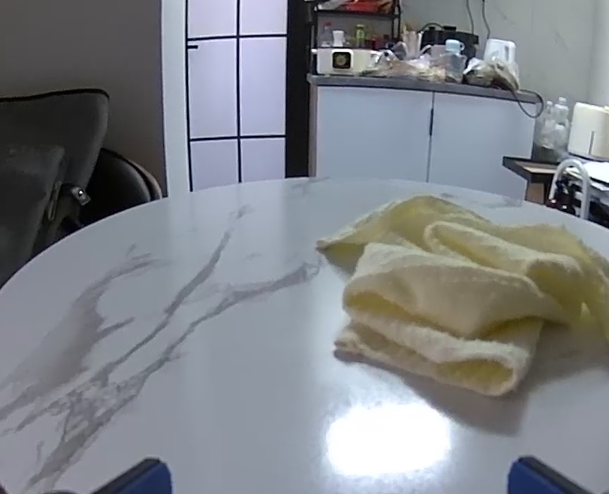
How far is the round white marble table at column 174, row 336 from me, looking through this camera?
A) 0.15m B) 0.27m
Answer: B
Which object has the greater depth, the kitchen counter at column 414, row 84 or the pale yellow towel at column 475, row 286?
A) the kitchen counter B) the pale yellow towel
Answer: A
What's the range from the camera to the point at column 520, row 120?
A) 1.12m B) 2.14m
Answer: B
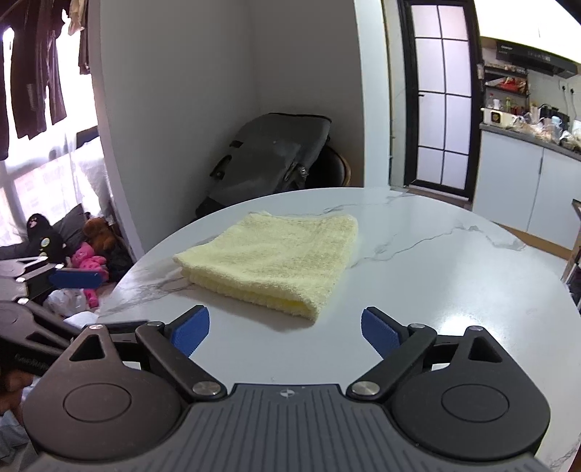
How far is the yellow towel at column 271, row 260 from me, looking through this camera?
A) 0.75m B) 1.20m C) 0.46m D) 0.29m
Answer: D
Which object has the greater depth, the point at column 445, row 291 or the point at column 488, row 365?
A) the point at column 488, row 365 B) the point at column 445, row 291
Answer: B
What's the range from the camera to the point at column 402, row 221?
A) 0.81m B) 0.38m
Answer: B
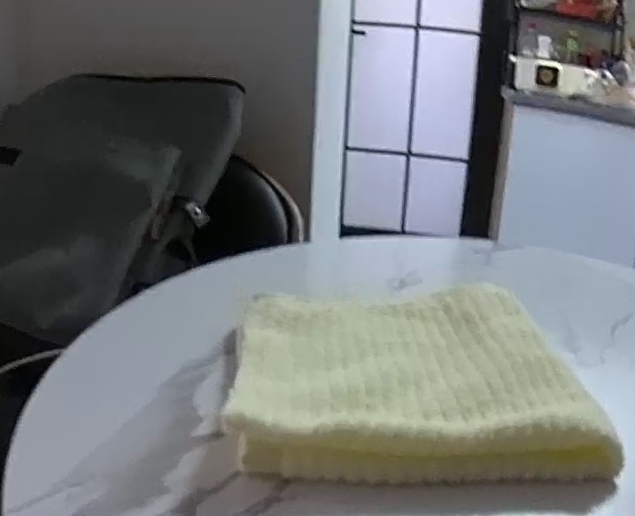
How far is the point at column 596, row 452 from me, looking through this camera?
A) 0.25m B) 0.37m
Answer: A
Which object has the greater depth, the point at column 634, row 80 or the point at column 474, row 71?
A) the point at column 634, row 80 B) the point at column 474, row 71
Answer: B
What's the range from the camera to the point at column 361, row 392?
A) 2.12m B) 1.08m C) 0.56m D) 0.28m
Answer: D
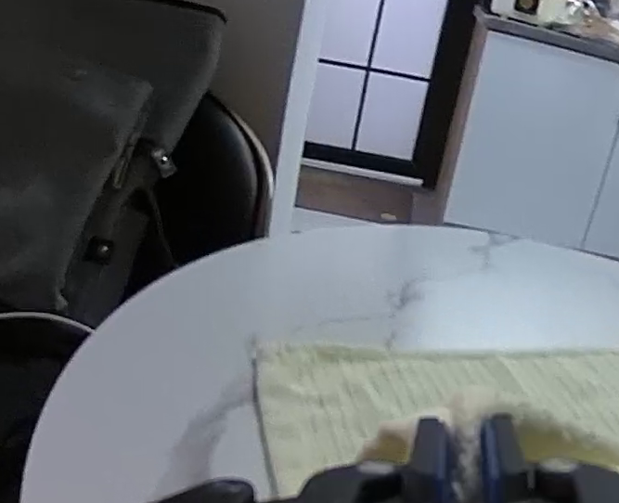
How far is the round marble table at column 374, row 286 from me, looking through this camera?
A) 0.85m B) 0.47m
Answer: B
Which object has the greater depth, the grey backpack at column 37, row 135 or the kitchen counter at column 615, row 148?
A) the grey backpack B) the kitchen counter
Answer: B
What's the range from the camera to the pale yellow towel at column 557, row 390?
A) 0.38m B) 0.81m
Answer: A
